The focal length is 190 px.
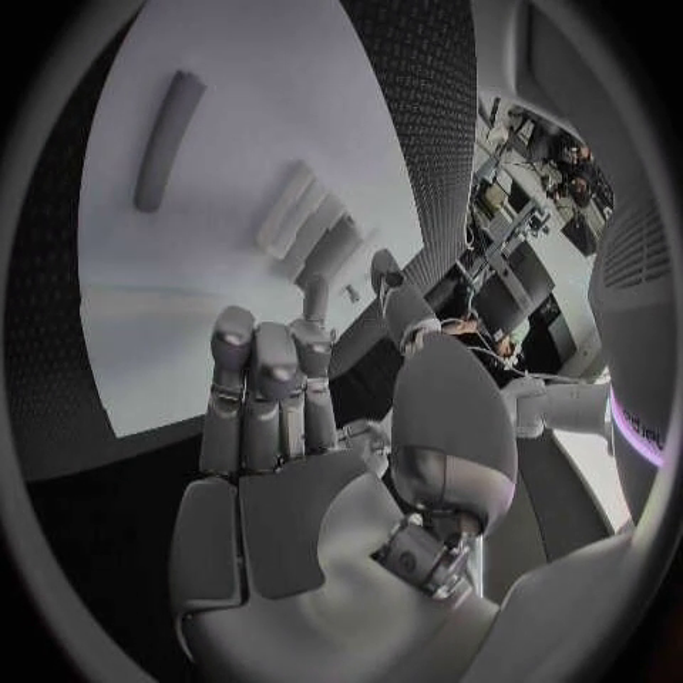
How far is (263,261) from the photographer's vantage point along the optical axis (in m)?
0.13

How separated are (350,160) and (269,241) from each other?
75 mm

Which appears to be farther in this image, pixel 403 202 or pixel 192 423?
pixel 192 423

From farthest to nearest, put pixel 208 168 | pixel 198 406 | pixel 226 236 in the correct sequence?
pixel 198 406 > pixel 226 236 > pixel 208 168

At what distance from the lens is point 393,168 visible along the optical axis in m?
0.14

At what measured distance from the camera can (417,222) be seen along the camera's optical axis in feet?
0.76

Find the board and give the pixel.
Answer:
(242, 59)

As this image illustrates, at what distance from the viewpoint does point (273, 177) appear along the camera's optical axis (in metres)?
0.09

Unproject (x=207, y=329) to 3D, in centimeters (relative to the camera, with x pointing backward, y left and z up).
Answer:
(-13.7, 10.7, 0.7)

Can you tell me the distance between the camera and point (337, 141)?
98 mm

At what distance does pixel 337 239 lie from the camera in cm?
13.3

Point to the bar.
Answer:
[168,121]

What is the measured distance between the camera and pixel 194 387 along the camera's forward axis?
0.18 meters

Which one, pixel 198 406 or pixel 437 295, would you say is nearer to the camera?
pixel 198 406

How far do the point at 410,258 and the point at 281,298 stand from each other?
0.795 ft

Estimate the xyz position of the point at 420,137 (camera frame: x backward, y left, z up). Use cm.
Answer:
(-12.6, -7.6, 14.7)

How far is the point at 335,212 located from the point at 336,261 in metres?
0.03

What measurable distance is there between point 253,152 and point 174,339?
12.2 centimetres

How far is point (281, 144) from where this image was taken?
82 mm
